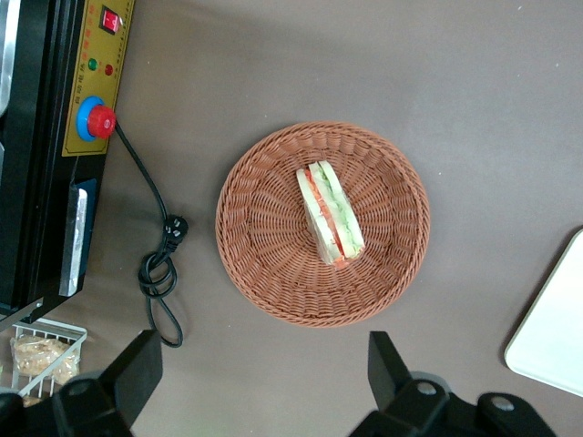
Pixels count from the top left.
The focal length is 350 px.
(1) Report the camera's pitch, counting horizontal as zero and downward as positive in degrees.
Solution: approx. 77 degrees
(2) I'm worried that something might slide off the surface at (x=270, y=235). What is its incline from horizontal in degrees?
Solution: approx. 1 degree
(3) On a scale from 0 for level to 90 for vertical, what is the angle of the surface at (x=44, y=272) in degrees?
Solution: approx. 88 degrees
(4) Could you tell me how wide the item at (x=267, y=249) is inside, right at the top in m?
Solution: approx. 0.275 metres
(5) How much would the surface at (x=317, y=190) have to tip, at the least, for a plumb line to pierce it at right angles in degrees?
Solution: approx. 46 degrees
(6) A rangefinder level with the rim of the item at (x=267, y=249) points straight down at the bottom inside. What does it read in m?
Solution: approx. 0.044 metres
